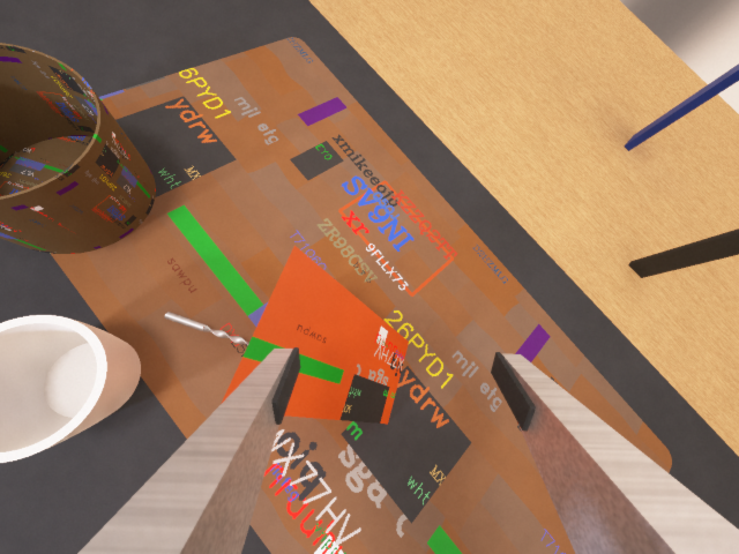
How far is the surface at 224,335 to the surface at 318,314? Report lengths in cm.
12.3 cm.
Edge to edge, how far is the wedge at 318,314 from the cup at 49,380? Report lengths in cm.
8.1 cm.
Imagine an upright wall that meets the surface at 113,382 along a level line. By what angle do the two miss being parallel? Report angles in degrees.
5 deg.
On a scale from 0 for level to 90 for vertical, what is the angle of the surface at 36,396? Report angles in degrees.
79 deg.
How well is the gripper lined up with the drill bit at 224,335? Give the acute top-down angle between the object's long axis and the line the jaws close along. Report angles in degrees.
17 deg.
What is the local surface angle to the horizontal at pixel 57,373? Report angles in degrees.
1 deg.
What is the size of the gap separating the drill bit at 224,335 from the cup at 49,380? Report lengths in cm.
2.8 cm.
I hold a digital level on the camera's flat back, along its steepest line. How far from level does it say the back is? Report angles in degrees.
22 deg.
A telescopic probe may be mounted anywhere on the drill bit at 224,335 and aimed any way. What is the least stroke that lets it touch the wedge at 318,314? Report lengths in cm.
2.2 cm.
